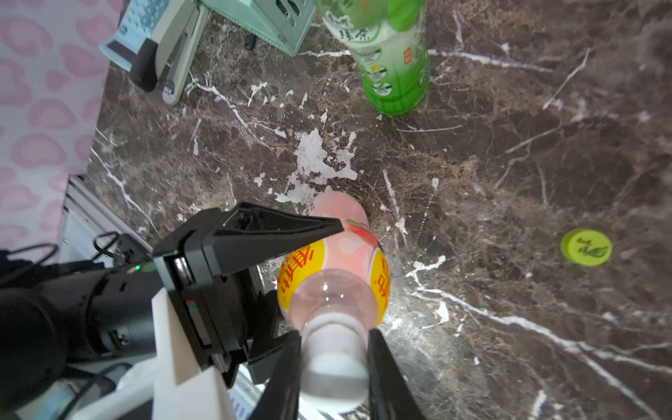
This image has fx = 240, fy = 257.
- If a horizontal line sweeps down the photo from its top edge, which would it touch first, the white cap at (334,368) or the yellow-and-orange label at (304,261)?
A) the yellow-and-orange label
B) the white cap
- A)
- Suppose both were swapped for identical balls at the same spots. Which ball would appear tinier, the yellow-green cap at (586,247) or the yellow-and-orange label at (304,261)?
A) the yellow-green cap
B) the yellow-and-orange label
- A)
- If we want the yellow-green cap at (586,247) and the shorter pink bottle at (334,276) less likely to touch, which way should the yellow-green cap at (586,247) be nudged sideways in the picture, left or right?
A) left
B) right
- B)
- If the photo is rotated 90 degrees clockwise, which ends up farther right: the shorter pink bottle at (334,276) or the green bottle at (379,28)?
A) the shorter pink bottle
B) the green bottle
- B)
